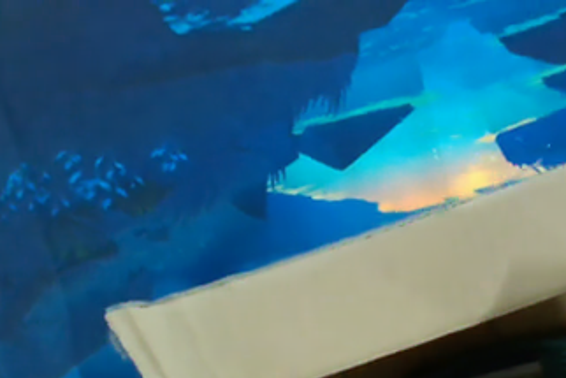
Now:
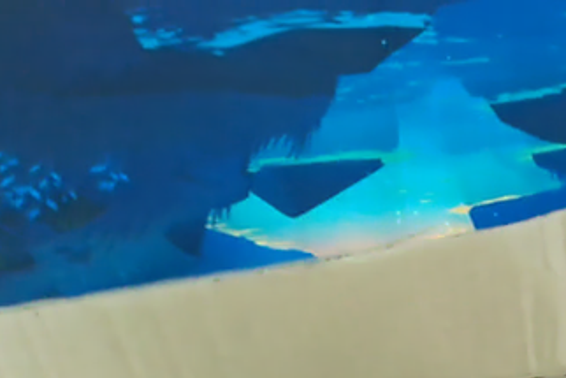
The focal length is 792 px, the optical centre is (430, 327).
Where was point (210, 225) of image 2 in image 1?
[270, 189]
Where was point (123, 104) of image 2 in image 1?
[169, 90]
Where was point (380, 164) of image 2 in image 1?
[410, 108]
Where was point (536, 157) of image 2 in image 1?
[546, 80]
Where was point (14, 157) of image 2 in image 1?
[77, 153]
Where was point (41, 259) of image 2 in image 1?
[122, 243]
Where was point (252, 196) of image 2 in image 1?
[301, 156]
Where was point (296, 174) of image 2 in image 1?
[337, 130]
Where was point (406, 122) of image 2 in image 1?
[427, 66]
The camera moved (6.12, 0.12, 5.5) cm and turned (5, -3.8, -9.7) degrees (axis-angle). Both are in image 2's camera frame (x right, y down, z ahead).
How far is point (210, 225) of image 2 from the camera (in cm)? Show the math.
In image 1: (270, 189)
Lens distortion: small
Corrected for the turn = (270, 189) rotated by (-5, 3.8, 9.7) degrees = (345, 240)
Parallax in x = 345 − 210 = 135 px
Pixels from centre = 345 − 430 = -85 px
Depth = (focal length × move right − pixels from centre × move ahead) / parallax = (792 × 6.12 − (-85) × 5.5) / 135 = (4847.04 − (-467.5)) / 135 = 5314.54 / 135 = 39.4 cm
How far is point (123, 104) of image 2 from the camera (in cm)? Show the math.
In image 1: (169, 90)
Lens distortion: small
Corrected for the turn = (169, 90) rotated by (-5, 3.8, 9.7) degrees = (267, 132)
Parallax in x = 267 − 123 = 144 px
Pixels from centre = 267 − 430 = -163 px
Depth = (focal length × move right − pixels from centre × move ahead) / parallax = (792 × 6.12 − (-163) × 5.5) / 144 = (4847.04 − (-896.5)) / 144 = 5743.54 / 144 = 39.9 cm
